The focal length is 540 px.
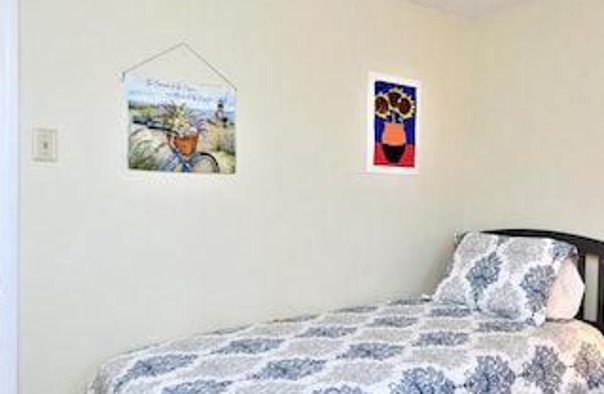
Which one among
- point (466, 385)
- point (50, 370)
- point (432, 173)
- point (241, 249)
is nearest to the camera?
point (466, 385)

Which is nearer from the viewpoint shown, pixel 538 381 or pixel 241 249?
pixel 538 381

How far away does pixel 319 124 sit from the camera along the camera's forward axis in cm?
280

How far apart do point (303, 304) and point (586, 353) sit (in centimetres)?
136

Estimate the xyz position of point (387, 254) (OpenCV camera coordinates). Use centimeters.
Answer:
(50, 33, 305)

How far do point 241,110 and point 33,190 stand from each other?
889mm

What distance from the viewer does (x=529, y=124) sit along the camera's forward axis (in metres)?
2.97

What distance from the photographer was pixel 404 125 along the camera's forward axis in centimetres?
310

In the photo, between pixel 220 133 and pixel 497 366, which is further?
pixel 220 133

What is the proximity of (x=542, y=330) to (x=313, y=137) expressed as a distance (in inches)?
56.6

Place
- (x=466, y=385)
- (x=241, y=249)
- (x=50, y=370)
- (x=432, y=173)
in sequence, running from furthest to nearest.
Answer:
(x=432, y=173) > (x=241, y=249) > (x=50, y=370) > (x=466, y=385)

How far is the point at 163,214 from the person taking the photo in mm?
2393

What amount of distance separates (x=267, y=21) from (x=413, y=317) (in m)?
1.56

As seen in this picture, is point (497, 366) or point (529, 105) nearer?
point (497, 366)

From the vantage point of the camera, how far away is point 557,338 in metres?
2.20

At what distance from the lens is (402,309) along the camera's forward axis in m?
2.68

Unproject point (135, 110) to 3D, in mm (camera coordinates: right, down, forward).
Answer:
(-645, -341, 2332)

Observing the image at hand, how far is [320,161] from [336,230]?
0.37 meters

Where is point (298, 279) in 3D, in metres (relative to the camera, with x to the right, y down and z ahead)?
(0.00, 0.41, 2.73)

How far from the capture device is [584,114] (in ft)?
8.80

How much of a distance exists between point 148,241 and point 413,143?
158 cm

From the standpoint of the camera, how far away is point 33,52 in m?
2.16

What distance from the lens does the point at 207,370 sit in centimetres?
186
